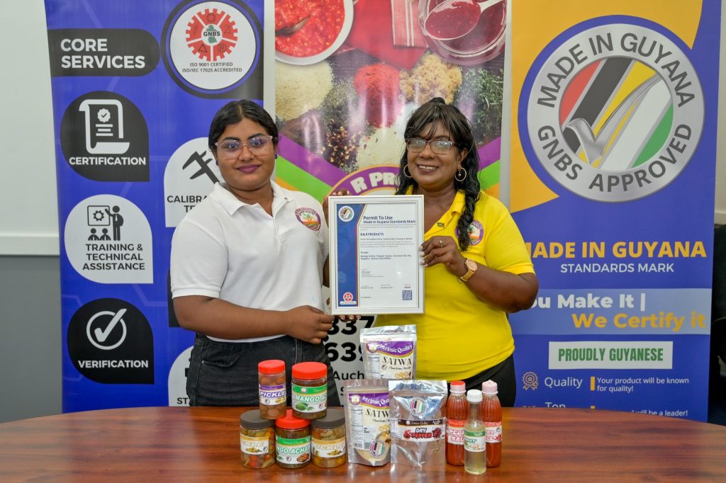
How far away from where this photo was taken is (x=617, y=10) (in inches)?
118

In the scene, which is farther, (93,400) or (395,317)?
(93,400)

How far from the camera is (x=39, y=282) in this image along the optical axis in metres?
3.46

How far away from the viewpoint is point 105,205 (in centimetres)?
313

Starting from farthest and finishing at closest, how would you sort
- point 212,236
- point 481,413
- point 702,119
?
point 702,119 → point 212,236 → point 481,413

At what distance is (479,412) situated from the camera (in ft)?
4.59

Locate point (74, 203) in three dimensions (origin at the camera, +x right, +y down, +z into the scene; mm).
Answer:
(-1631, -214, 3127)

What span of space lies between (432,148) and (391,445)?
1126 millimetres

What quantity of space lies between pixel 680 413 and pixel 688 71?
1921 mm

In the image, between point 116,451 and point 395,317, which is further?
point 395,317

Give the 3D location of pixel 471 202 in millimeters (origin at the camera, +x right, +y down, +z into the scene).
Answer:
(417, -148, 2123)

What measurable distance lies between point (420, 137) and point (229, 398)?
118 cm

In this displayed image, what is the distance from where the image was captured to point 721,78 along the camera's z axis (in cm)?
356

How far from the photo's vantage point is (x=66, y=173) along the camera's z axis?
312 centimetres

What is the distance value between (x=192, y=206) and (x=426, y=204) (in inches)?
60.2

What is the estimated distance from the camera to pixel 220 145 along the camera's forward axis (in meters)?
2.00

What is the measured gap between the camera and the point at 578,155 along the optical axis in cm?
307

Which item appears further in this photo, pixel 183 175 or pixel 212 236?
pixel 183 175

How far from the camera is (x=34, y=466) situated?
4.76 feet

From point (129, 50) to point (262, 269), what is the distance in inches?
72.7

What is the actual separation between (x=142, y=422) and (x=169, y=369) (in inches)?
60.5

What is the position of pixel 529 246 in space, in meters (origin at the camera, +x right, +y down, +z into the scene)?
(0.94, 0.03, 3.13)

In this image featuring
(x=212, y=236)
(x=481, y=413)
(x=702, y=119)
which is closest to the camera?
(x=481, y=413)
